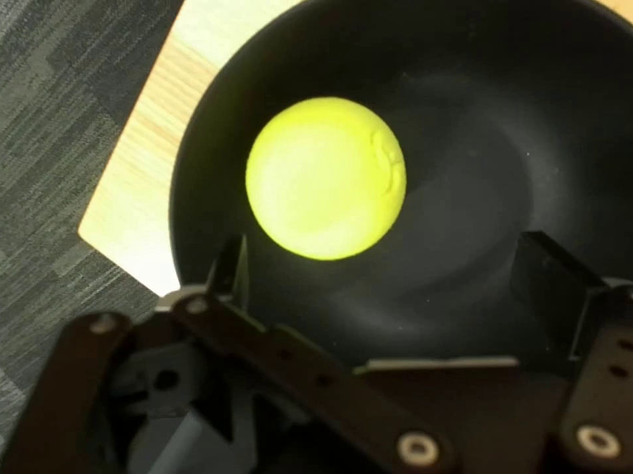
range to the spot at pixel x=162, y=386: 10.7 cm
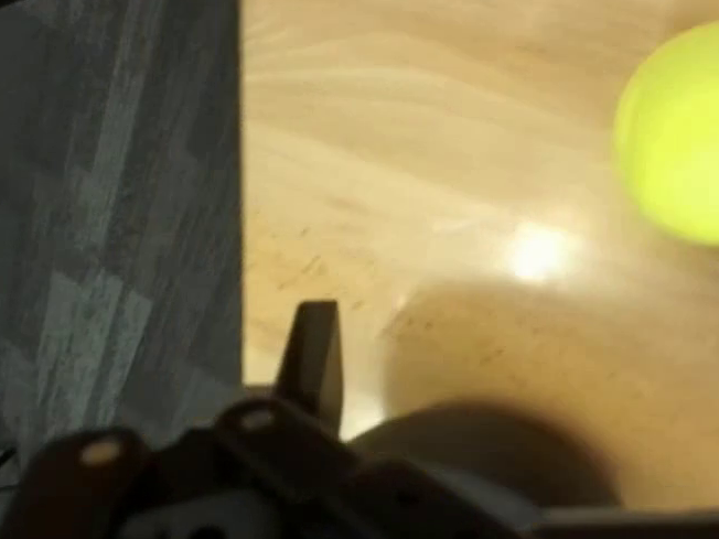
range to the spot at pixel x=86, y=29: 143.1 cm
